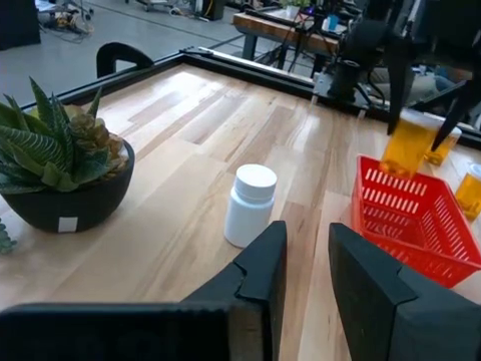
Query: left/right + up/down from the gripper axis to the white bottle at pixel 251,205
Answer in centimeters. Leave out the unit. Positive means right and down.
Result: [-3.7, 5.5]
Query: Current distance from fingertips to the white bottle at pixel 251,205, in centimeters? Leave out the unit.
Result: 16.8
